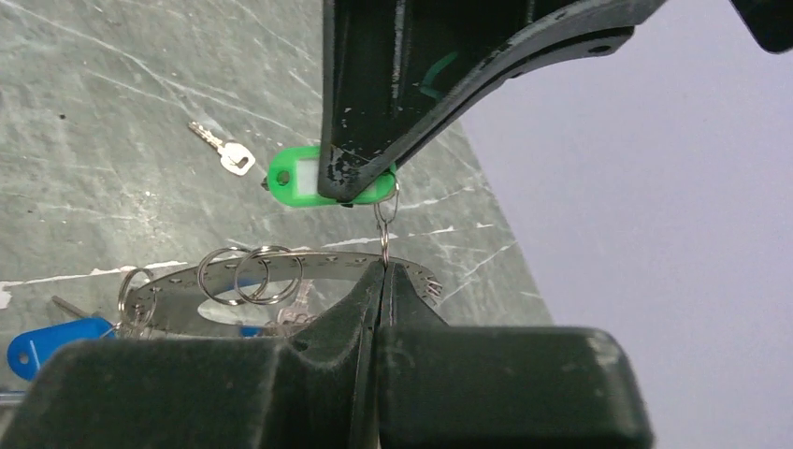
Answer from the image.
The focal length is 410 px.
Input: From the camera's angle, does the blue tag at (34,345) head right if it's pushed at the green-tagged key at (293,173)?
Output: Yes
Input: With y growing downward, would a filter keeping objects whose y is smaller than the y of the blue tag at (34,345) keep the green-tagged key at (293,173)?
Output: Yes
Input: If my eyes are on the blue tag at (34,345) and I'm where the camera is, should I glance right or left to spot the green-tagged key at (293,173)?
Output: Right
